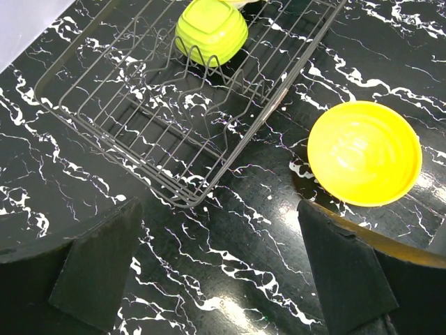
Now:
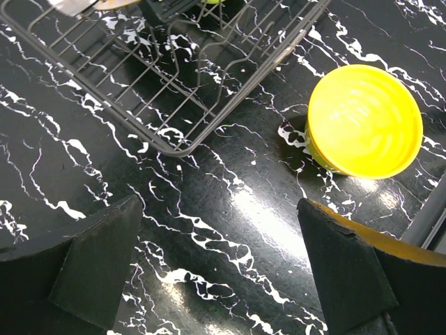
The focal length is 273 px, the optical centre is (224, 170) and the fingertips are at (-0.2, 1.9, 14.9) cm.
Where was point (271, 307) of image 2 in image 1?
[298, 328]
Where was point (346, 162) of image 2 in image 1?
[349, 193]
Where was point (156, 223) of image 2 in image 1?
[191, 259]
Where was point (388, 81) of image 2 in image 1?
[382, 111]
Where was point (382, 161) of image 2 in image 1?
[387, 186]
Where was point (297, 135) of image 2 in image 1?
[307, 166]
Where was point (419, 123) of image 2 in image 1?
[418, 147]
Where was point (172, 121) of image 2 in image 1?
[195, 169]
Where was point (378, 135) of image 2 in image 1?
[382, 160]
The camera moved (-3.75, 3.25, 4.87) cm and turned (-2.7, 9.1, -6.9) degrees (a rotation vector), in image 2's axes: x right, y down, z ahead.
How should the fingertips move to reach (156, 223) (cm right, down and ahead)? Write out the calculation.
Same point in image 1: (191, 259)
Lens distortion: small
With the camera's turn undone = (191, 259) rotated by (2.7, -9.1, 6.9) degrees = (137, 241)
Shift in x = 137 - 156 = -19 px
Pixels from centre = 137 - 224 = -87 px
Depth = (focal length * move right - pixels from centre * move ahead) / shift = (273 * (-3.75) - (-87) * 4.87) / (-19) = (-1023.75 - (-423.69)) / (-19) = -600.06 / (-19) = 31.6 cm
Right of the camera = (x - centre x) * depth / focal length = (156 - 224) * 31.6 / 273 = -7.9 cm
Down from the camera = (y - centre y) * depth / focal length = (223 - 170) * 31.6 / 273 = 6.1 cm
From the fingertips = (right, down, depth) - fingertips = (-7.9, 6.1, 31.6) - (-0.2, 1.9, 14.9) = (-7.7, 4.2, 16.7) cm
Between the fingers? no
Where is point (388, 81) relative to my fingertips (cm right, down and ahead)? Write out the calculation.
Same point in image 1: (382, 111)
Lens distortion: small
With the camera's turn undone = (382, 111) rotated by (2.7, -9.1, 6.9) degrees = (336, 118)
Shift in x = 336 - 388 = -52 px
Pixels from centre = 336 - 224 = 112 px
Depth = (focal length * move right - pixels from centre * move ahead) / shift = (273 * (-3.75) - 112 * 4.87) / (-52) = (-1023.75 - 545.44) / (-52) = -1569.19 / (-52) = 30.2 cm
Right of the camera ≈ 18.5 cm
Down from the camera ≈ -10.0 cm
From the fingertips = (right, down, depth) - fingertips = (18.5, -10.0, 30.2) - (-0.2, 1.9, 14.9) = (18.7, -11.9, 15.3) cm
Between the fingers? no
